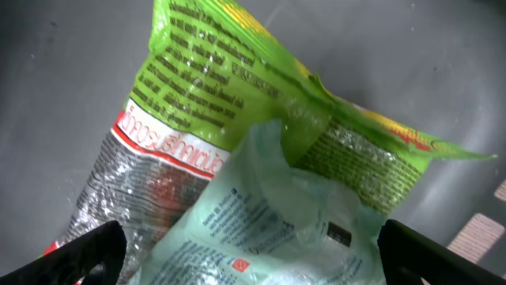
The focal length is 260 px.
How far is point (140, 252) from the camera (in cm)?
10.7
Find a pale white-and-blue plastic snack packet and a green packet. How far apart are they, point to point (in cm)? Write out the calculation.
Pale white-and-blue plastic snack packet: pixel (277, 228), depth ~ 8.5 cm
Green packet: pixel (254, 92), depth ~ 9.5 cm
Difference across the image ~ 4.8 cm
Depth difference = 9.5 - 8.5 = 1.0 cm
Total distance = sqrt(difference across the image**2 + depth difference**2) = sqrt(4.8**2 + 1.0**2) = 4.9 cm
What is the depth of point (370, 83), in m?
0.123
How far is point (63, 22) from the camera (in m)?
0.109
